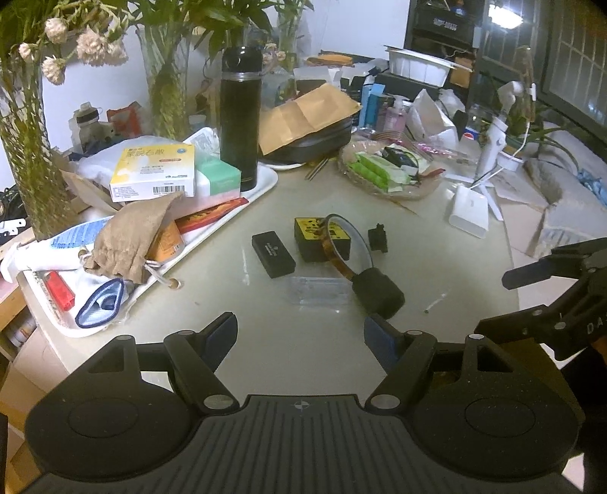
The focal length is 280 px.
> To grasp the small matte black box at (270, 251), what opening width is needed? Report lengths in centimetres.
~3.5cm.
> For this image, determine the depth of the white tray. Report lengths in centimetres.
~21.9cm.
